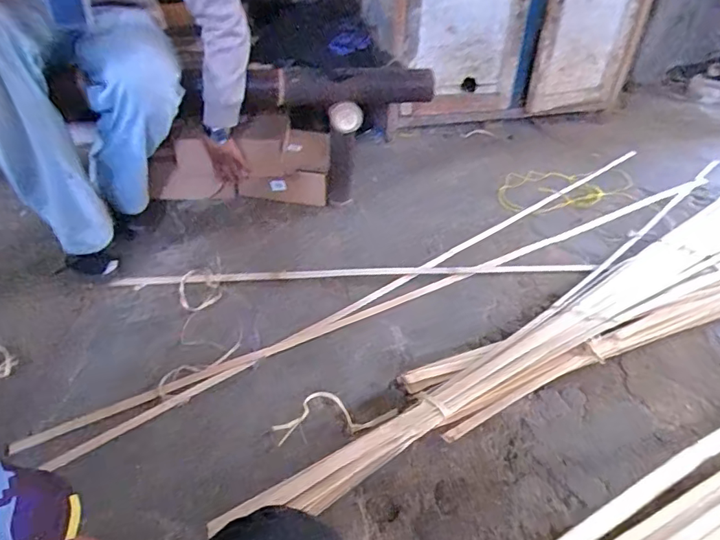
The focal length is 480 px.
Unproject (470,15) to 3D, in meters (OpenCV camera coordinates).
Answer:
(0.345, -0.792, 1.488)

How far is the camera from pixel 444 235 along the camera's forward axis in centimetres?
126.5

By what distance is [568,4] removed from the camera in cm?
151.2

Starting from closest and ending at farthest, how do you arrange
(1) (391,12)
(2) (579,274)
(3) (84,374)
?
(3) (84,374) < (2) (579,274) < (1) (391,12)

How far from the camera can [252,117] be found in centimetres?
125.1

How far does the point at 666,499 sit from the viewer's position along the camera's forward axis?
689 mm

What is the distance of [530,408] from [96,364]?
79.3cm

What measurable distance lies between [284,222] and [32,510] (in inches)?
40.14

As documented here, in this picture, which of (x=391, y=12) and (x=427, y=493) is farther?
(x=391, y=12)

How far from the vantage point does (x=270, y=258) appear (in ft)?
3.764

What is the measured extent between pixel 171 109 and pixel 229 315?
460mm

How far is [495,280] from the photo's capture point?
1.125m

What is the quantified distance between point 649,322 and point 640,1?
1.238 meters

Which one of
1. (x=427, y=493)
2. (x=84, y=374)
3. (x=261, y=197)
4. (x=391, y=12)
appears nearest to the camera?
(x=427, y=493)

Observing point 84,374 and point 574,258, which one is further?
point 574,258

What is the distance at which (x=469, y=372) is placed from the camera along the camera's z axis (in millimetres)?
848

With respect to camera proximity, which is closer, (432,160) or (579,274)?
(579,274)

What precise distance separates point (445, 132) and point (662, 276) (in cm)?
93.2

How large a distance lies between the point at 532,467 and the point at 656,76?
89.98 inches

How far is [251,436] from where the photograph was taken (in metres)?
0.798

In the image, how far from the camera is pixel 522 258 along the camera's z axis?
1197 millimetres

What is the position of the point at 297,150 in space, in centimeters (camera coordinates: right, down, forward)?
(-17.9, -34.6, 140.0)

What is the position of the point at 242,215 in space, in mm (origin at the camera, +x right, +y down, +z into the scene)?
(-309, -144, 1282)
